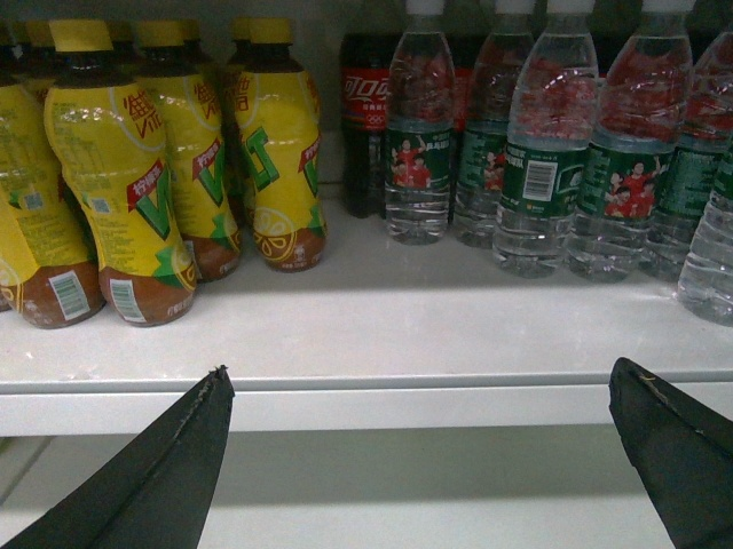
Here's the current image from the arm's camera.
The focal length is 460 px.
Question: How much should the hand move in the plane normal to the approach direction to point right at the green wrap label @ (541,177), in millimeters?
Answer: Shift 123 mm to the right and 41 mm down.

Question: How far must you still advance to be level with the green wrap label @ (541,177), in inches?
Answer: Something like 11.2 in.

